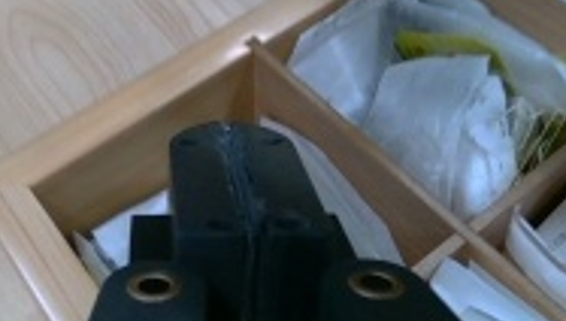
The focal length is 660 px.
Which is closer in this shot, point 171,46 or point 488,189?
point 488,189

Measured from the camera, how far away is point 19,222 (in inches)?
5.50

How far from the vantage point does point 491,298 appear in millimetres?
135

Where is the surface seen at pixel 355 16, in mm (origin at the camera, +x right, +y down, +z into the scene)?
(19, -40, 186)

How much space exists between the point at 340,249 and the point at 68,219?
0.094 metres

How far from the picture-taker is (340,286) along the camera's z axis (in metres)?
0.076

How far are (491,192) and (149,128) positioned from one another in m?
0.082

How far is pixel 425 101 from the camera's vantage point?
173 millimetres

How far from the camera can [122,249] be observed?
162 millimetres

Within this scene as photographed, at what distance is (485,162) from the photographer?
6.37 inches

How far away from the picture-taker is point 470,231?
0.472 ft

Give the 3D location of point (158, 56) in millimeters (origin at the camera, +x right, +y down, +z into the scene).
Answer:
(-51, -43, 263)

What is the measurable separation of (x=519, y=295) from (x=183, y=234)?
8.3 cm

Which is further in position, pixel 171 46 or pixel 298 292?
pixel 171 46

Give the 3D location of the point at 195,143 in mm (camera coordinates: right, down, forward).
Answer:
(-16, -3, 115)

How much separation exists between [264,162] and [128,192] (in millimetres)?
76

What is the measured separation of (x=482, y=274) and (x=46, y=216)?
0.091 meters

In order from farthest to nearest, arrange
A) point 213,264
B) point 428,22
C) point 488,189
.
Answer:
point 428,22 → point 488,189 → point 213,264

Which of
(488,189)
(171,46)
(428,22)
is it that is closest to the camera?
(488,189)

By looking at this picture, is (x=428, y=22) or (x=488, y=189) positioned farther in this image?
(x=428, y=22)

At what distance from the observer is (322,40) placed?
7.23 inches

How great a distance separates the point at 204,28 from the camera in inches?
10.72

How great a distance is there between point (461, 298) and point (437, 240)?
16 millimetres
